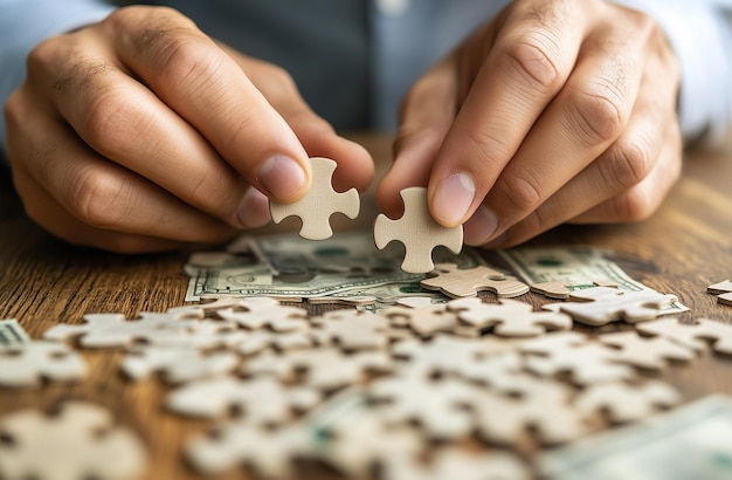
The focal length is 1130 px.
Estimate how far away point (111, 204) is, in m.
0.313
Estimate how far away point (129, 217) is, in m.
0.317
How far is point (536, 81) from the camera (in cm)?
30.1
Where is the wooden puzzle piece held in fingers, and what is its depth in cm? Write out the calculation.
Pixel: (318, 203)
Endpoints: (275, 223), (354, 189)
Span in pixels = √((354 - 275)² + (223 - 189)²) = 86 px
Actual span ≈ 2.3 cm
Distance from the camera = focal length × actual span / span in pixels = 1130 × 2.3 / 86 = 30.2 cm
